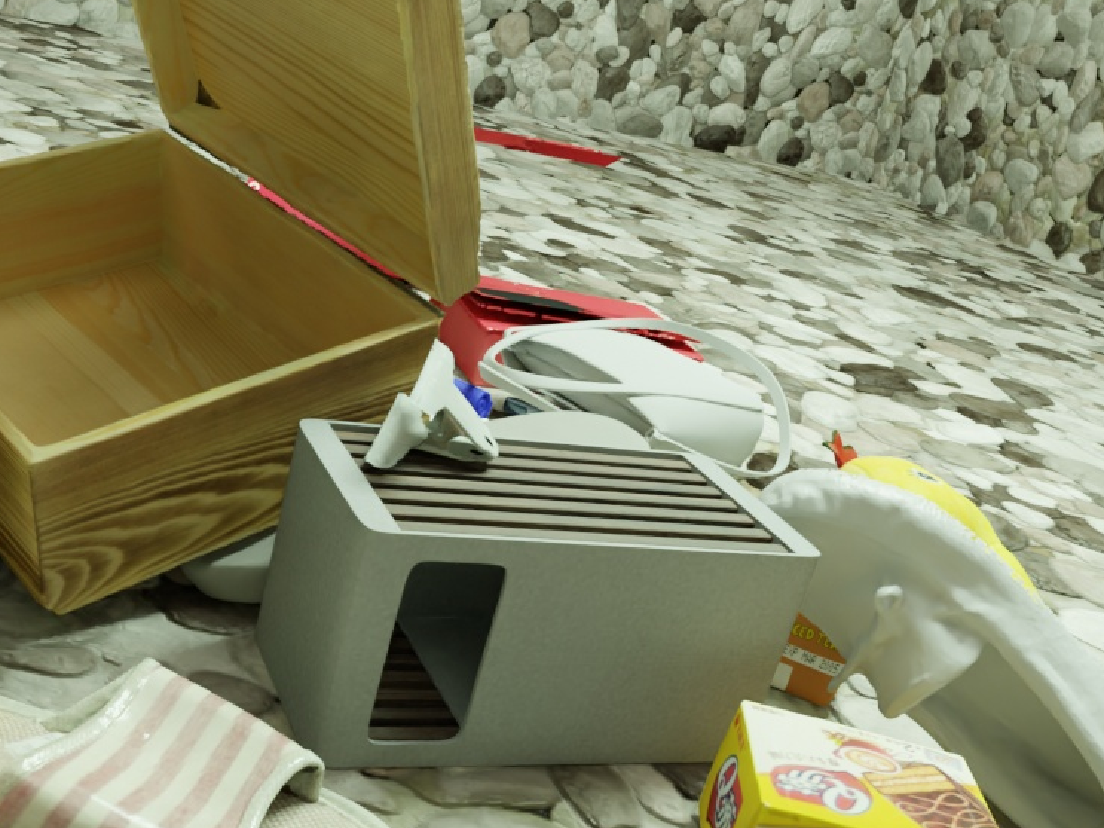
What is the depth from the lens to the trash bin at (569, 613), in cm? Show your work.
Edge pixels: (264, 588), (787, 634)
Real size parallel to the image plane ≈ 25.2 cm
Size in pixels = √((787 - 264)² + (634 - 588)²) = 525 px
Focal length ≈ 1360 px
Distance = focal length × real size / size in pixels = 1360 × 25.2 / 525 = 65.3 cm
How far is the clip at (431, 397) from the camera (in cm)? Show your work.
Edge pixels: (364, 455), (497, 455)
Real size parallel to the image plane ≈ 6.2 cm
Size in pixels = 497 - 364 = 133 px
Distance = focal length × real size / size in pixels = 1360 × 6.2 / 133 = 63.4 cm
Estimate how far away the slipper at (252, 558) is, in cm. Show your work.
Edge pixels: (192, 585), (607, 419)
Real size parallel to the image plane ≈ 24.5 cm
Size in pixels = √((607 - 192)² + (585 - 419)²) = 447 px
Distance = focal length × real size / size in pixels = 1360 × 24.5 / 447 = 74.5 cm
